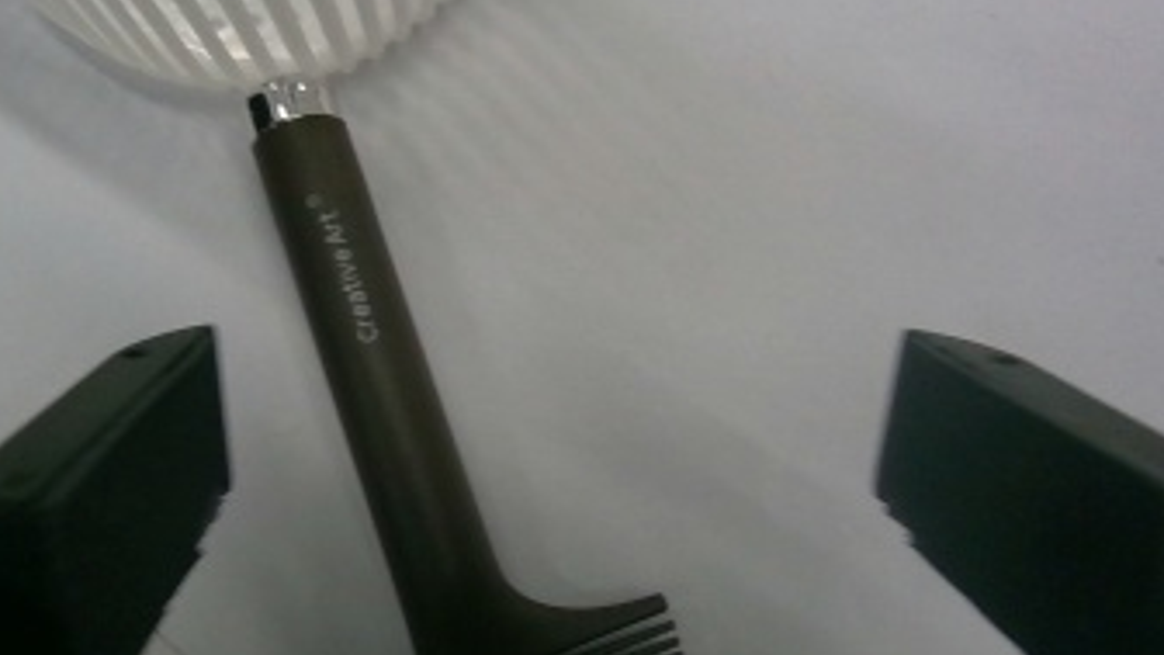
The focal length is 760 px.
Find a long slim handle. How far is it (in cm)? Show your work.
Position in the image: (403, 445)
Edges: (291, 123), (458, 608)
Size in the image = √((458 - 291)² + (608 - 123)²) = 513 px
Actual size ≈ 9.2 cm
Distance from the camera = focal length · actual size / size in the image = 760 · 9.2 / 513 = 13.6 cm
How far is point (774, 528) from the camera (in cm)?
14.2
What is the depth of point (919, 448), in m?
0.085
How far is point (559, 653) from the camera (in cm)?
13.2
